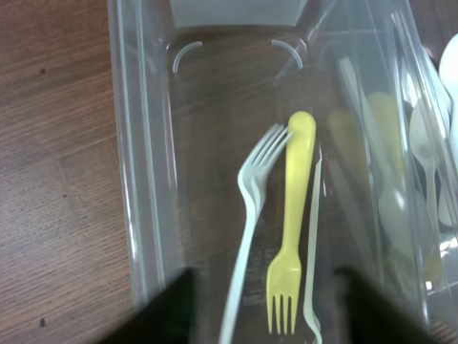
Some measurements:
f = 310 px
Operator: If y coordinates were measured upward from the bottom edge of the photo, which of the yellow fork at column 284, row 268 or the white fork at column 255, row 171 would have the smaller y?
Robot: The yellow fork
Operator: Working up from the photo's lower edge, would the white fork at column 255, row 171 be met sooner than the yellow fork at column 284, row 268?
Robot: No
